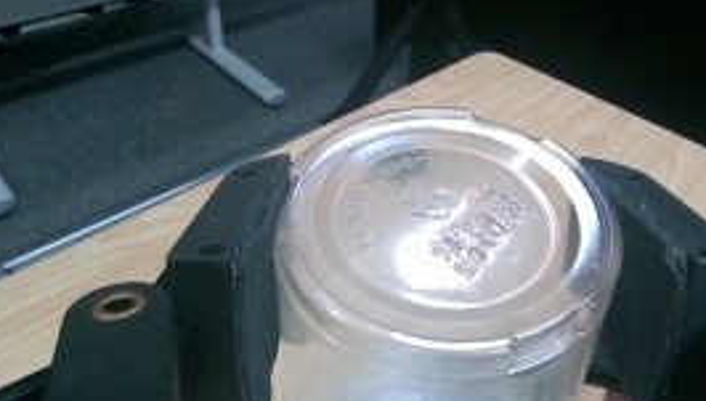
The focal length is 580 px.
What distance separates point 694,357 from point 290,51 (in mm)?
1912

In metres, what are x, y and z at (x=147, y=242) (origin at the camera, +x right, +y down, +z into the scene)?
(-0.149, 0.031, 0.426)

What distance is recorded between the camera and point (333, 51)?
6.277 ft

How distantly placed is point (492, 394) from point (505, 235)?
23 mm

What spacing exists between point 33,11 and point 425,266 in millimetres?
1655

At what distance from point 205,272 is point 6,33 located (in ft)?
7.13

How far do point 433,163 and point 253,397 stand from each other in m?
0.05

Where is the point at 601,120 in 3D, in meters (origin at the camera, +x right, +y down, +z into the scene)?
(0.255, -0.082, 0.577)

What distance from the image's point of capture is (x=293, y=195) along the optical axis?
0.306ft

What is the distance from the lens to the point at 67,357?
6.3cm

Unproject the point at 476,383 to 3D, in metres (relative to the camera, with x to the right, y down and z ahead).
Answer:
(0.017, 0.024, 0.077)

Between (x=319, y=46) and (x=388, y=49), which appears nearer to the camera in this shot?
(x=388, y=49)

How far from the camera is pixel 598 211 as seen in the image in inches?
3.42

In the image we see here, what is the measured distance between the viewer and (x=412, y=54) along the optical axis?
1631mm

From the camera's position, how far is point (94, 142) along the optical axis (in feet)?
4.88

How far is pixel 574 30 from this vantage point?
122.4 cm

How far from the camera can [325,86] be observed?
1.74 meters

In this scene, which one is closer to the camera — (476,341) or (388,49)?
(476,341)

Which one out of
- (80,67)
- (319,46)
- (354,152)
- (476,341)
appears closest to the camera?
(476,341)

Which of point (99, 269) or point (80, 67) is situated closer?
point (99, 269)

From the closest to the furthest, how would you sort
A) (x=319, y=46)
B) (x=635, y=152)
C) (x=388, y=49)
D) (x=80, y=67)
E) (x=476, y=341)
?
(x=476, y=341) < (x=635, y=152) < (x=388, y=49) < (x=80, y=67) < (x=319, y=46)

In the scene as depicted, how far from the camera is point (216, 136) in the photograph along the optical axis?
1523 mm

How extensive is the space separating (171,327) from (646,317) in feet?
0.21
